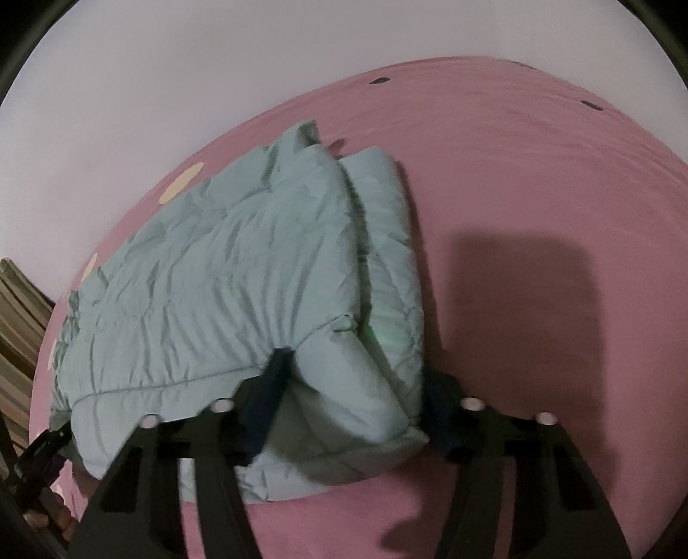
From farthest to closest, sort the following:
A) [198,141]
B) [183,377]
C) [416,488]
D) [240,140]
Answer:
[198,141], [240,140], [183,377], [416,488]

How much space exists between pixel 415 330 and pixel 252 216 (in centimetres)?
13.5

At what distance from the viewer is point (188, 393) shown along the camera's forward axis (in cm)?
12.7

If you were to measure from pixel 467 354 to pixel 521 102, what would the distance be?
0.31m

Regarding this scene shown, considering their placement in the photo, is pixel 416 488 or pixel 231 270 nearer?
pixel 416 488

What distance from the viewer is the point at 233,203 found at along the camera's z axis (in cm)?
19.9

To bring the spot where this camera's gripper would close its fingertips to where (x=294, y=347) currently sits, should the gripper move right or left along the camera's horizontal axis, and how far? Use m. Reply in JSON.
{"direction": "left", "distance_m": 0.024}

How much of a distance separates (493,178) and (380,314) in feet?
0.42

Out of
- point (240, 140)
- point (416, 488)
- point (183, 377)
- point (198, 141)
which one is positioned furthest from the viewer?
point (198, 141)

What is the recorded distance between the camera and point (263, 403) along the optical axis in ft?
0.26

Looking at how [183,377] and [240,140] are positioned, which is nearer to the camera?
[183,377]

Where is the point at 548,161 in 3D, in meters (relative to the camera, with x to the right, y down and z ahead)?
(0.153, -0.096, 0.143)

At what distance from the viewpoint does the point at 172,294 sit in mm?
167

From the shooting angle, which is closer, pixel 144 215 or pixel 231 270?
pixel 231 270

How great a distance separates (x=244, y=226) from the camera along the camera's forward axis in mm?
171

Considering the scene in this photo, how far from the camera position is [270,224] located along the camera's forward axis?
0.16 metres

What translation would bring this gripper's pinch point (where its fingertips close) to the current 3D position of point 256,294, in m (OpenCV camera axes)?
(-0.050, -0.033, 0.007)

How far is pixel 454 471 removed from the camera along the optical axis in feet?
0.26

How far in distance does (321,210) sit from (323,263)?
0.120 feet

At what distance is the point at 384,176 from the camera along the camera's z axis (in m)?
0.15

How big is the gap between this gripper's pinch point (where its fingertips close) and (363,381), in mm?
43

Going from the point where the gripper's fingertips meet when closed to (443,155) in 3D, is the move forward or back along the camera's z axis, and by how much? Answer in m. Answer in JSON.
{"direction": "forward", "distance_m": 0.048}

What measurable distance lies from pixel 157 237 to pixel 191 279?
0.11 m

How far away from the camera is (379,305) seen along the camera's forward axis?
0.11 meters

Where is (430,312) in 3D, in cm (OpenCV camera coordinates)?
(3.8, 1.1, 11.8)

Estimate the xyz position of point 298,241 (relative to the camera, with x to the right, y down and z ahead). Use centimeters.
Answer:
(-2.6, -2.4, 13.9)

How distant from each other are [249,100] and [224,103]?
2.35 inches
